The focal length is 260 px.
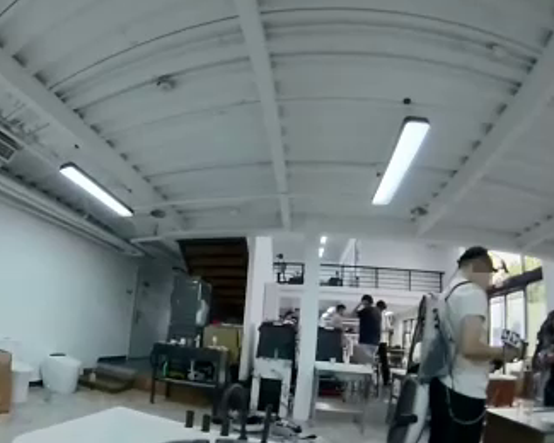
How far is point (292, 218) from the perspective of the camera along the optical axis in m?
3.75

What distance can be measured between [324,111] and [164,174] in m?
1.83

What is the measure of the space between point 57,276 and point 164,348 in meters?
1.97

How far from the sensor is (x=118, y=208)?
273.7 centimetres

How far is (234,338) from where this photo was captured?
10.498 feet

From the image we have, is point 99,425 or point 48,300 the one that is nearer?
point 99,425

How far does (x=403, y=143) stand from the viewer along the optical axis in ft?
6.45

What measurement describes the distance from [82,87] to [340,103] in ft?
6.32

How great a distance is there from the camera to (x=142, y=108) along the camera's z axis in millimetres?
1991

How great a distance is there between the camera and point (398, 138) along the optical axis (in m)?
1.96

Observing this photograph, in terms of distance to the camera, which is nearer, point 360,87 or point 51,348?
point 360,87

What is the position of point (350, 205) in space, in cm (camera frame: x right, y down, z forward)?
(94.4, -22.8, 350.3)

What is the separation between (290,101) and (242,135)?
0.55m

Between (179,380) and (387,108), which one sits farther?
(179,380)

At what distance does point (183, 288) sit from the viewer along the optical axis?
12.245 feet

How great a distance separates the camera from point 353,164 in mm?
2735

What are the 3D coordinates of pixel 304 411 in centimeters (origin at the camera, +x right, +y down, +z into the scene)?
(44.2, 224.0, 260.4)

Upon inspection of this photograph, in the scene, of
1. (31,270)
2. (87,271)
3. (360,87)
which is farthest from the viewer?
(87,271)

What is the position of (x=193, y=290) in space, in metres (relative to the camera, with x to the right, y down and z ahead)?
(-1.266, 1.019, 3.713)

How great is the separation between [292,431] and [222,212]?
295.2 centimetres

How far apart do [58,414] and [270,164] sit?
343.8 centimetres

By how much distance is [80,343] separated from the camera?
298.0 centimetres

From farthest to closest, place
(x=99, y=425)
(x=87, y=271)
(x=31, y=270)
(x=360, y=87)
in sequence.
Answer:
1. (x=87, y=271)
2. (x=31, y=270)
3. (x=360, y=87)
4. (x=99, y=425)
